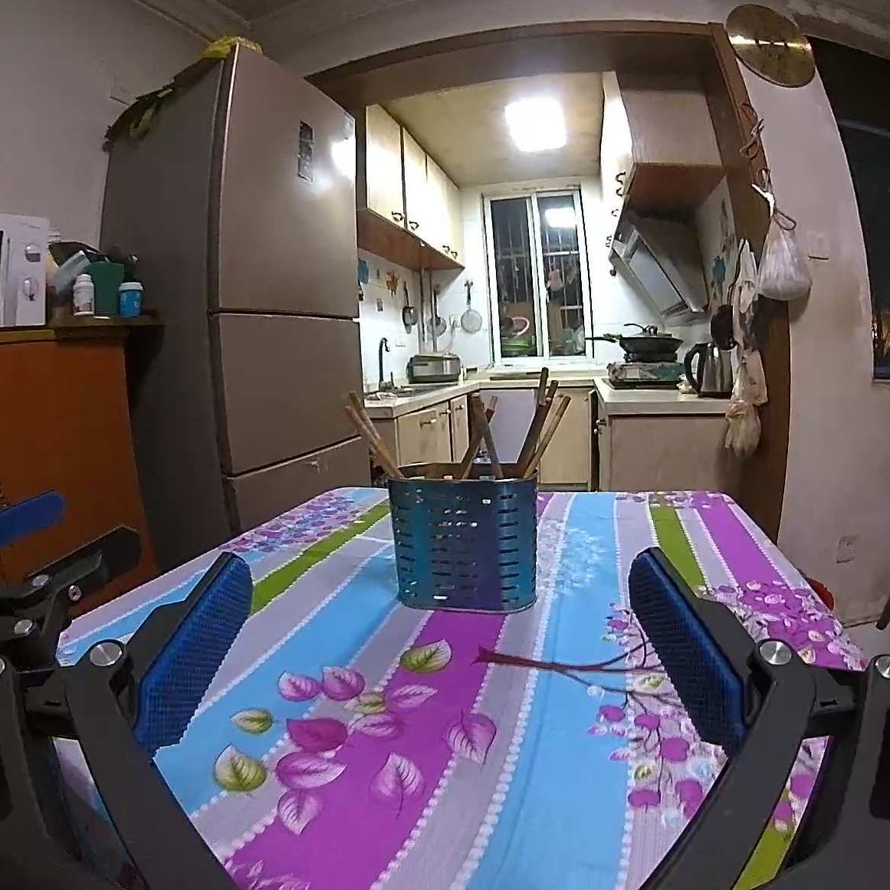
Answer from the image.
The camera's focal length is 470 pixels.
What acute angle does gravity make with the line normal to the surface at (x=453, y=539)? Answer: Approximately 90°.
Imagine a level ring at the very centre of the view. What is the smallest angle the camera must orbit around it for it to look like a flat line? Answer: Approximately 10°.
